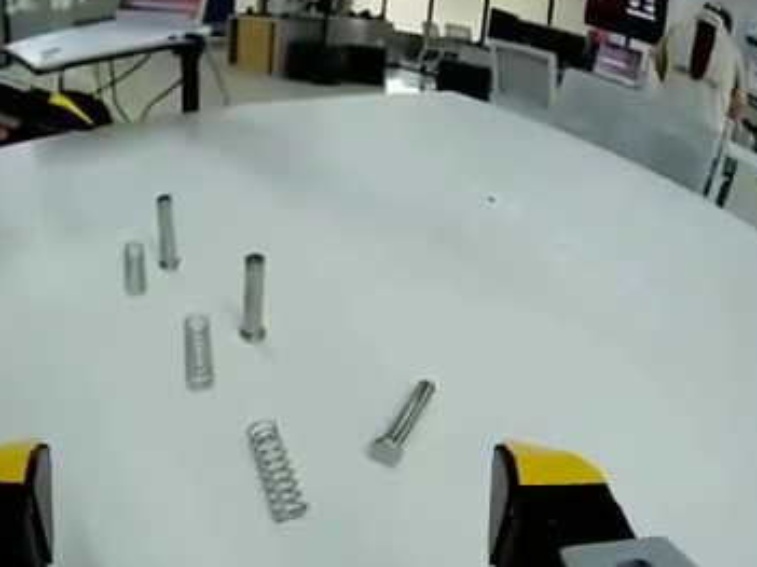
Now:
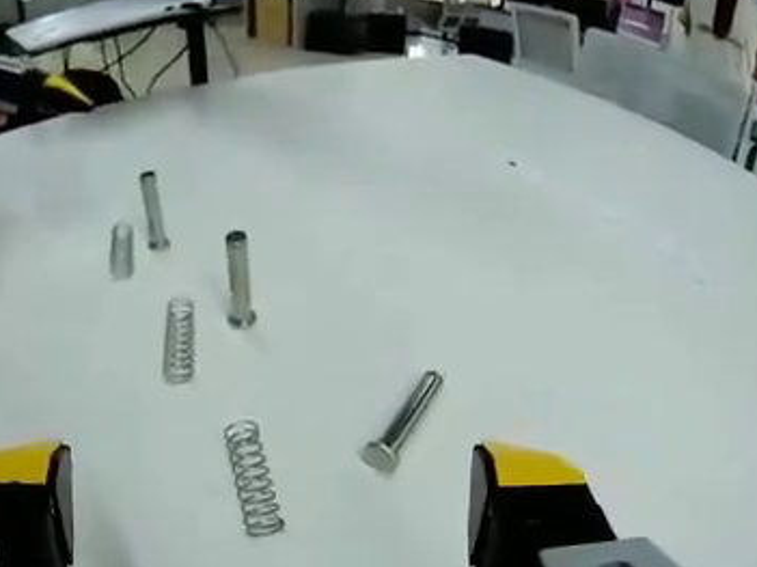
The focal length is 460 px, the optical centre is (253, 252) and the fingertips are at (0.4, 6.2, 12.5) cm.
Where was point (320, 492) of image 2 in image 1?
[334, 482]
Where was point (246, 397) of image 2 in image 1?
[263, 401]
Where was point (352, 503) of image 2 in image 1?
[362, 493]
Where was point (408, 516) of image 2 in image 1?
[411, 502]
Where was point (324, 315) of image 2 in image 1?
[326, 331]
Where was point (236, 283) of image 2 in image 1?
[250, 301]
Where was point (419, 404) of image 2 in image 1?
[415, 408]
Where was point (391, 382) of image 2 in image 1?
[387, 389]
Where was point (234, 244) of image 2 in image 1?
[252, 265]
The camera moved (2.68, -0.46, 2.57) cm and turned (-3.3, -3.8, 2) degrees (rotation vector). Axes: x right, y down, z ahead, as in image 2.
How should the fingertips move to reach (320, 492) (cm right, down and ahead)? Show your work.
Match in image 1: (334, 482)
Lens distortion: large, but it has little effect on this depth
With the camera's turn undone = (334, 482) rotated by (3.3, 3.8, -2) degrees = (371, 449)
Disparity in x = 371 - 320 = 51 px
Pixels from centre = 371 - 253 = 118 px
Depth = (focal length * move right - pixels from centre * move ahead) / disparity = (460 * 2.68 - 118 * 2.57) / 51 = (1232.8 - 303.26) / 51 = 929.54 / 51 = 18.2 cm
Right of the camera ≈ 2.9 cm
Down from the camera ≈ 10.7 cm
From the fingertips = (right, down, depth) - fingertips = (2.9, 10.7, 18.2) - (0.4, 6.2, 12.5) = (2.5, 4.5, 5.7) cm
If I closed now, would that point be between the fingertips? no
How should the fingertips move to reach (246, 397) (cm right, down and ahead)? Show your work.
Match in image 1: (263, 401)
Lens distortion: small
With the camera's turn undone = (263, 401) rotated by (3.3, 3.8, -2) degrees = (298, 372)
Disparity in x = 298 - 246 = 52 px
Pixels from centre = 298 - 253 = 45 px
Depth = (focal length * move right - pixels from centre * move ahead) / disparity = (460 * 2.68 - 45 * 2.57) / 52 = (1232.8 - 115.65) / 52 = 1117.15 / 52 = 21.5 cm
Right of the camera ≈ -0.3 cm
Down from the camera ≈ 7.1 cm
From the fingertips = (right, down, depth) - fingertips = (-0.3, 7.1, 21.5) - (0.4, 6.2, 12.5) = (-0.7, 0.9, 9.0) cm
If I closed now, would that point be between the fingertips? no
